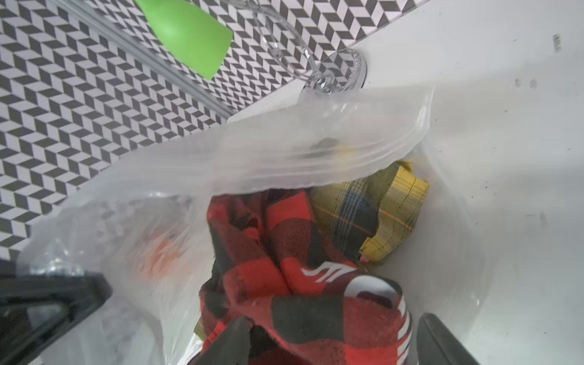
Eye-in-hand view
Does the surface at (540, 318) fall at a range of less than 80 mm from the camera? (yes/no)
no

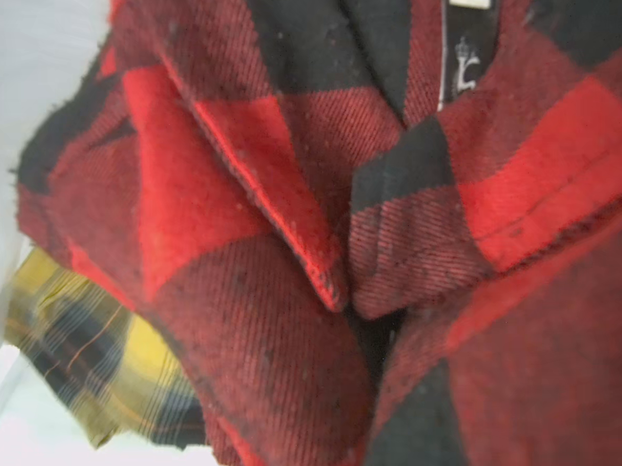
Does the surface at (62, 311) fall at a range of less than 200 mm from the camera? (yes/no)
no

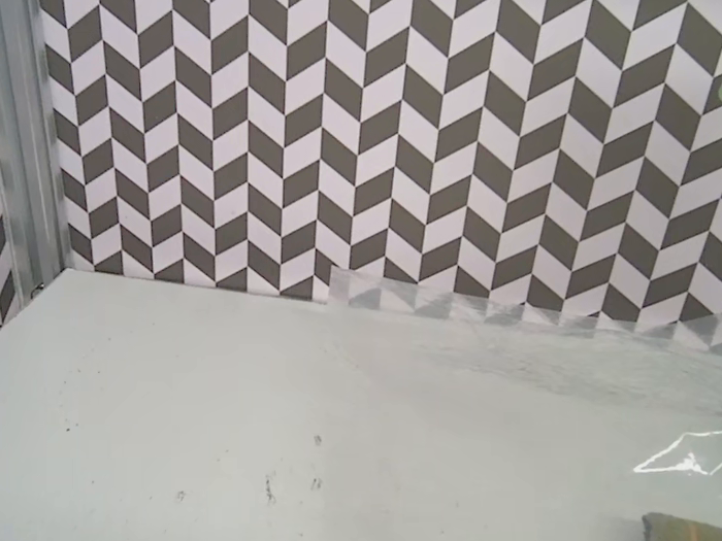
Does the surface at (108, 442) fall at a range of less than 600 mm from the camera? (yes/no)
yes

